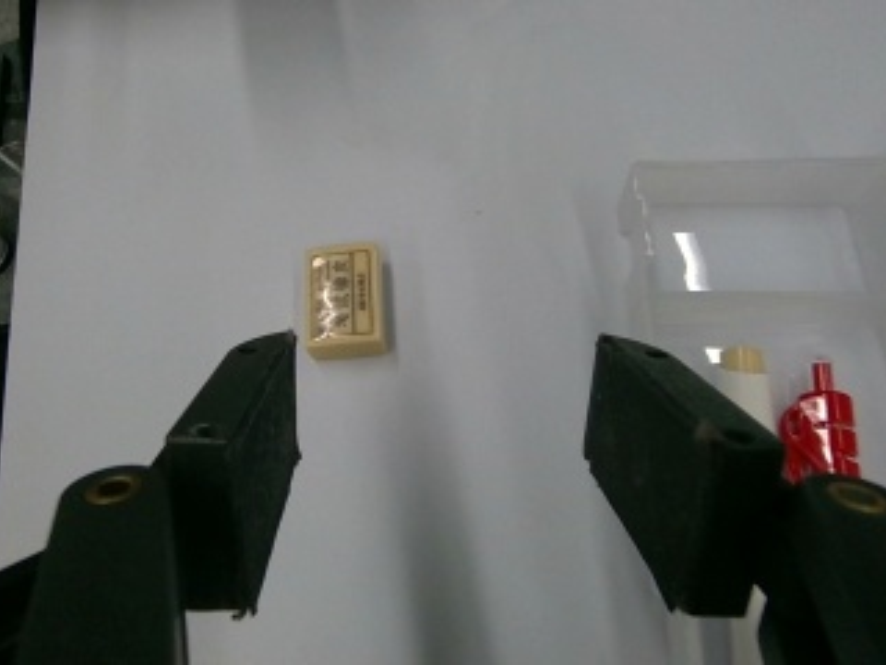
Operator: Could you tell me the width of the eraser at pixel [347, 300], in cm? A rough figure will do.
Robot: 2 centimetres.
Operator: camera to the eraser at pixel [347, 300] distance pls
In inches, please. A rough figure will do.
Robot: 7 inches.
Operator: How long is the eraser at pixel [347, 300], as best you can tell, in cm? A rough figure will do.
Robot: 3 centimetres.
